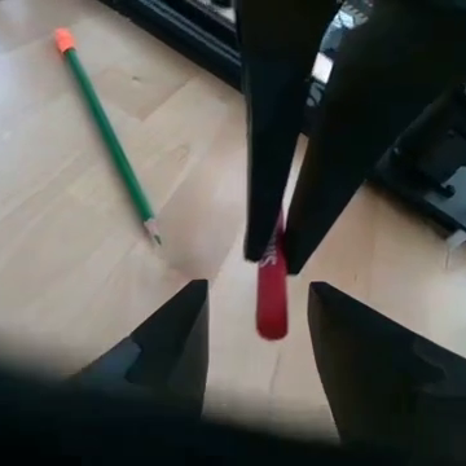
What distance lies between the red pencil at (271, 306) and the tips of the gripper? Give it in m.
0.002 m
